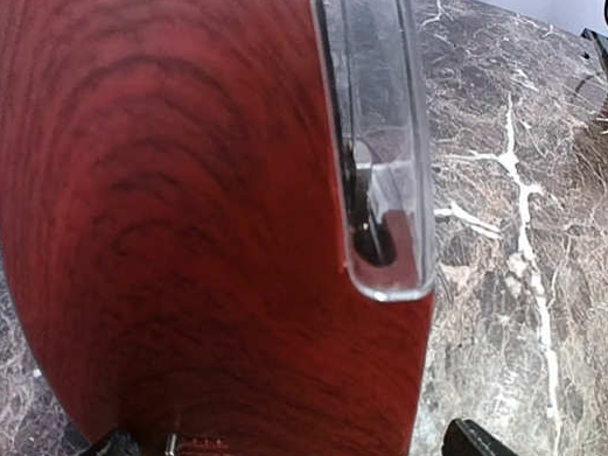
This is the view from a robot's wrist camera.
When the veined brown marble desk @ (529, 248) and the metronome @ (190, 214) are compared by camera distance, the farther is the veined brown marble desk.
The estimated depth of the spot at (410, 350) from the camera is 7.8 cm.
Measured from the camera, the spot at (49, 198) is 6.4 cm away.
